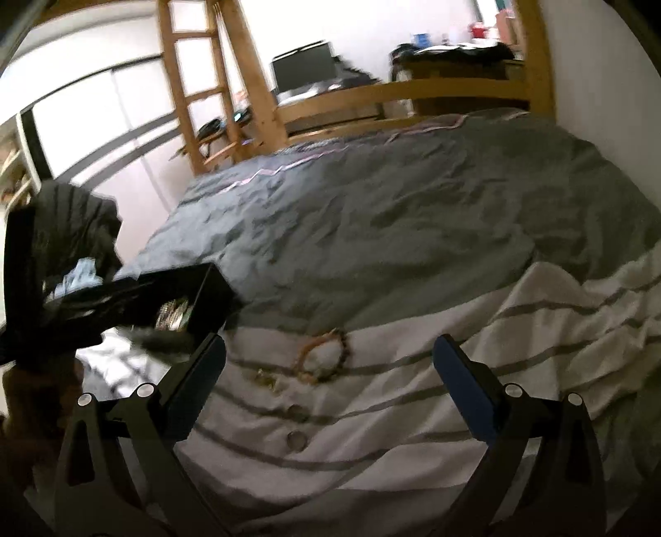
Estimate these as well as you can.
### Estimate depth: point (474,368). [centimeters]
~7.5 cm

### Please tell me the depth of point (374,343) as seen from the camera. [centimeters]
~25.3 cm

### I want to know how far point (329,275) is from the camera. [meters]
~0.343 m

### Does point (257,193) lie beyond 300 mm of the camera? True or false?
True

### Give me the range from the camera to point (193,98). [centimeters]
~65.3 cm

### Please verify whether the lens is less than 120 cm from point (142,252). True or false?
True

